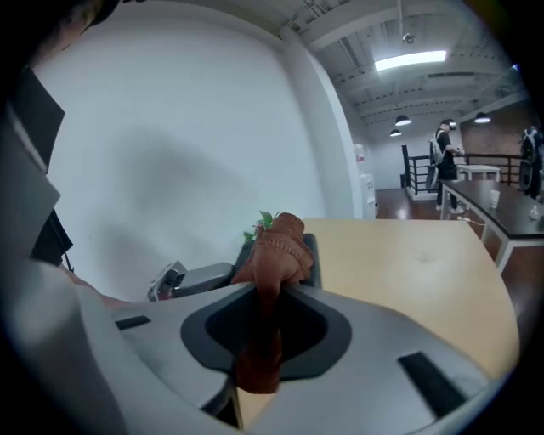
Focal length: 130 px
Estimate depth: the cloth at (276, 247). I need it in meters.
0.097m
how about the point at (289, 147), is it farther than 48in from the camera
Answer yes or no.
no
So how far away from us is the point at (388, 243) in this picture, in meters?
0.409m
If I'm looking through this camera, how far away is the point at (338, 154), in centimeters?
106.9cm
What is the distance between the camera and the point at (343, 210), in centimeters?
124.7cm
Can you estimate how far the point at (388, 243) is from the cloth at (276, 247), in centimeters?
56.9cm
